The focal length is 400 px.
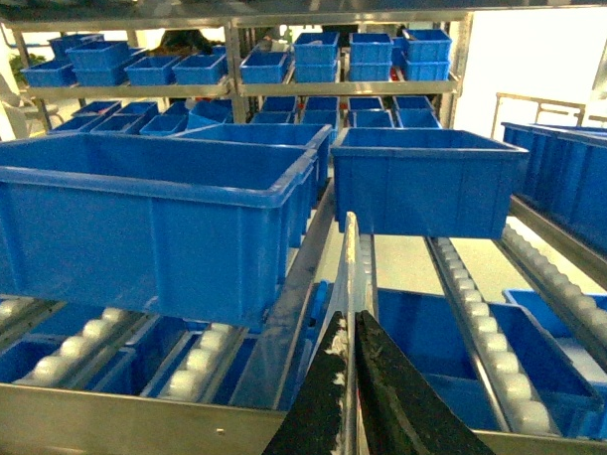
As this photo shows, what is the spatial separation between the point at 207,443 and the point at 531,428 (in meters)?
0.269

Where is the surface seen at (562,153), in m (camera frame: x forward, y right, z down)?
(0.770, 0.509, -0.146)

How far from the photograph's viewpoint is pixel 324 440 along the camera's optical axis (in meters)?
0.061

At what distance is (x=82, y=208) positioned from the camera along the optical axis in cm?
43.3

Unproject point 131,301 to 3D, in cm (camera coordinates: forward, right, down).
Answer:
(45.9, -19.5, 8.4)

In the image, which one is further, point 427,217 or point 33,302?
point 427,217

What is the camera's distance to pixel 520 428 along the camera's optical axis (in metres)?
0.332

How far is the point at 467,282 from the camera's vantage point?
23.55 inches

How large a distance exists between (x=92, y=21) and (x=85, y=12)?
0.128 ft

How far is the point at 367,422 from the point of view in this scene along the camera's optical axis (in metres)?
0.084

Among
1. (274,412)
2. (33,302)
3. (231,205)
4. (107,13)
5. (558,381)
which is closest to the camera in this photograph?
(274,412)

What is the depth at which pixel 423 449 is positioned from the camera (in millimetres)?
59

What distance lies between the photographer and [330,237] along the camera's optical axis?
0.795 metres

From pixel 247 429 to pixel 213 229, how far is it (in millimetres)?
195

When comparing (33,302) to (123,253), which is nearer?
(123,253)

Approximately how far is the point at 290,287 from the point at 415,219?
0.359 metres

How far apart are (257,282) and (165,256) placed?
0.103 m

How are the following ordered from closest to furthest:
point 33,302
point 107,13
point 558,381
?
point 33,302, point 558,381, point 107,13

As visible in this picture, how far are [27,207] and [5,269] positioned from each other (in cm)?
8.8

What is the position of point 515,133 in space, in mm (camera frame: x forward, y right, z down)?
(987, 529, -235)

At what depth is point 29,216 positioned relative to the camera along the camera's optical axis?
45.3cm

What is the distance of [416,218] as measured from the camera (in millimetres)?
771

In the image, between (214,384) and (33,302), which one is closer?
(214,384)
